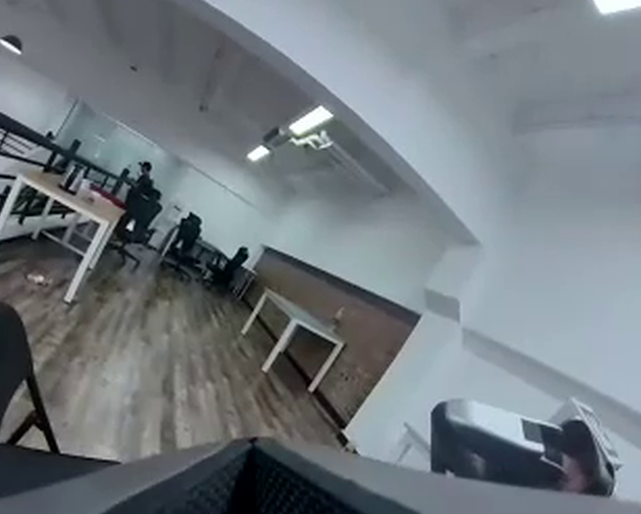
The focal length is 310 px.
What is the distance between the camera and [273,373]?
11.356ft

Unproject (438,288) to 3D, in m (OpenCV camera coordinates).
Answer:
(1.032, 0.259, 2.748)

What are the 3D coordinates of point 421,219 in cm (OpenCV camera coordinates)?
(120.3, -45.0, 378.6)

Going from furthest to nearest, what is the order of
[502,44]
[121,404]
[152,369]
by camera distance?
1. [502,44]
2. [152,369]
3. [121,404]

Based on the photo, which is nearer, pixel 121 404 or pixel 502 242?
pixel 121 404

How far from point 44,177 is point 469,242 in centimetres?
353.4

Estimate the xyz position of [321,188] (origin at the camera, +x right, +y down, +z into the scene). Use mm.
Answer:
(39, -1381, 6336)

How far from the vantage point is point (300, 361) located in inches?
163.00

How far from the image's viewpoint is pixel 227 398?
218.4cm

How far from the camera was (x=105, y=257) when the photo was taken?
3548 millimetres

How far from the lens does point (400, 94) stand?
2102mm

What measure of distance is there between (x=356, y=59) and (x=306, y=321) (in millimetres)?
2639

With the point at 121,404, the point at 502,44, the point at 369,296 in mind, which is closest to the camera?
the point at 121,404

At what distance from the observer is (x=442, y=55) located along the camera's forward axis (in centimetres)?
222.2

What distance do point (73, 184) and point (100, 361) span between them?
1.339m

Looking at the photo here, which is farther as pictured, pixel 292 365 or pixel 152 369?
pixel 292 365

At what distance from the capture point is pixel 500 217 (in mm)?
2727

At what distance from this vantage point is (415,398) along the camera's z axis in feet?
8.190

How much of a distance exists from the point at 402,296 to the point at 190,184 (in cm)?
466.7

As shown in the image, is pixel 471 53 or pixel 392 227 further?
pixel 392 227

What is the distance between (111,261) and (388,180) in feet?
13.175

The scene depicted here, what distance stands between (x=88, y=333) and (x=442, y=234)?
11.222 feet

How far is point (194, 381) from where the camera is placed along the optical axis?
209.7 cm
